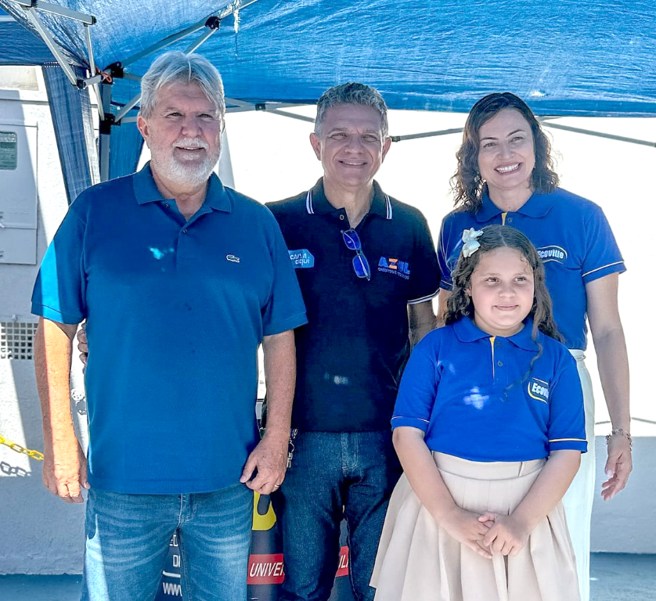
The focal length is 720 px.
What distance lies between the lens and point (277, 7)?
8.96 ft

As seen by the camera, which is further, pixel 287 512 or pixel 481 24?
pixel 481 24

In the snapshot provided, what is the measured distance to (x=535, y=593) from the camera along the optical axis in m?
1.96

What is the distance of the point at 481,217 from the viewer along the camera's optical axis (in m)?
2.39

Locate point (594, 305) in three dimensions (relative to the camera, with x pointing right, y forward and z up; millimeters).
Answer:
(836, 2271, -16)

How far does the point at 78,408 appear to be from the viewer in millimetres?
3811

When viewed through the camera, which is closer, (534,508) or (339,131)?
(534,508)

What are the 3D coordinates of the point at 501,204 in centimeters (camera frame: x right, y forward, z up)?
(57, 237, 31)

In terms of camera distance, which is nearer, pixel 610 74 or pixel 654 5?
pixel 654 5

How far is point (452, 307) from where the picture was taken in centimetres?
226

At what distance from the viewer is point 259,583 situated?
8.17 feet

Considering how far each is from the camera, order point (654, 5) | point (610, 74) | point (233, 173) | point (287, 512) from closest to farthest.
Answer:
point (287, 512) → point (654, 5) → point (610, 74) → point (233, 173)

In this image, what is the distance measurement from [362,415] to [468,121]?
1.04m

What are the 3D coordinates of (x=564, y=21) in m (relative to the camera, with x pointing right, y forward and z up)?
(0.90, 2.76, 1.06)

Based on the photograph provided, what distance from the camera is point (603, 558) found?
15.3 ft

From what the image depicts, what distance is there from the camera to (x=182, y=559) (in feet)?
6.61

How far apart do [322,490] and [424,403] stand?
1.36 feet

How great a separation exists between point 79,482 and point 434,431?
0.98m

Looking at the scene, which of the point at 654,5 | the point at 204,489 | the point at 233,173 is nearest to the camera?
the point at 204,489

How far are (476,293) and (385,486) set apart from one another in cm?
65

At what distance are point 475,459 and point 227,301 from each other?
2.68 feet

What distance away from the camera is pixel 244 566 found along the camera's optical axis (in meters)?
2.00

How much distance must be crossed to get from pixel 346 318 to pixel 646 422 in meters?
3.13
